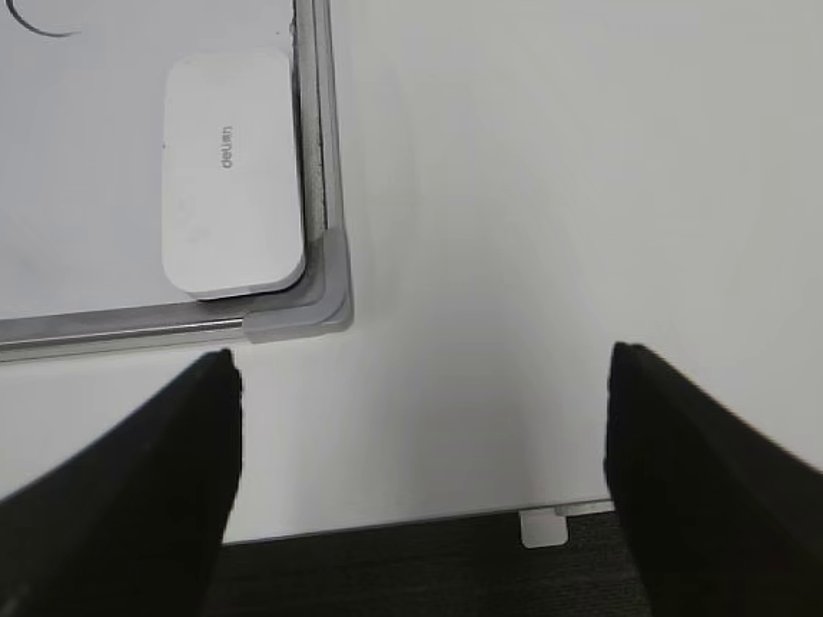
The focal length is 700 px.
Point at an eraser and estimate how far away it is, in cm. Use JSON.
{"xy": [231, 171], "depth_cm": 32.3}
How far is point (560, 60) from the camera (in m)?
0.40
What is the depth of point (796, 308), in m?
0.33
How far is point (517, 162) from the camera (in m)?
0.37
